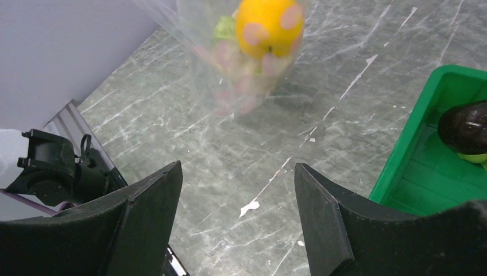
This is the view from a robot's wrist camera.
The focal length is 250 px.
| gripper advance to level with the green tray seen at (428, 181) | 6.7 centimeters |
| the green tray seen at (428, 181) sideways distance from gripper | 21.9 centimeters to the right |
